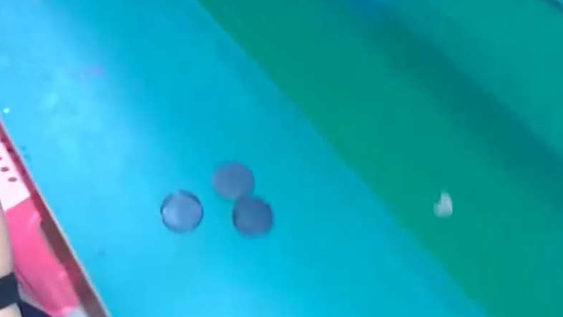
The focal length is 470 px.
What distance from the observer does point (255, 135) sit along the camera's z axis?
807 mm

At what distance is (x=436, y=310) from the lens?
0.710 metres

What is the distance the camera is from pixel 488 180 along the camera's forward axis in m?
0.842

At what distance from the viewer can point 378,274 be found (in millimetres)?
772

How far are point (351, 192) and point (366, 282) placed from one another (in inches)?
6.00

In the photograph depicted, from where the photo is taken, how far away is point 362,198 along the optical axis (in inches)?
31.89

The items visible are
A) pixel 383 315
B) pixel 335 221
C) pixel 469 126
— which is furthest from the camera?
pixel 469 126

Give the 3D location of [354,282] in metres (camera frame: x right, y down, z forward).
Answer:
(0.113, 0.195, 0.750)

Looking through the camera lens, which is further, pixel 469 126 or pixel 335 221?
pixel 469 126

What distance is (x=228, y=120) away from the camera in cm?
82.2

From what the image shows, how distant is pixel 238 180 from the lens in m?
0.590

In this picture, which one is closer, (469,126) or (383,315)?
(383,315)

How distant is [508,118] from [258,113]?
42.6 centimetres

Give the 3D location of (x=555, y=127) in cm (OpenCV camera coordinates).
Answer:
(45.5, -5.0, 84.5)

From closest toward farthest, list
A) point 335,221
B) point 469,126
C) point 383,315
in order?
1. point 383,315
2. point 335,221
3. point 469,126

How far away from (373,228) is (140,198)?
1.369 feet

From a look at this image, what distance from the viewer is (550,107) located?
850 millimetres

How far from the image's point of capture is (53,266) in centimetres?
104.8

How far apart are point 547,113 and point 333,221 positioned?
0.404 m

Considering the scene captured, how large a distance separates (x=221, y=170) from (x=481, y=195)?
48.1cm

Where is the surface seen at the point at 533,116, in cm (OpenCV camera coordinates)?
(42.1, -6.8, 84.8)

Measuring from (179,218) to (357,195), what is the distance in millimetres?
358
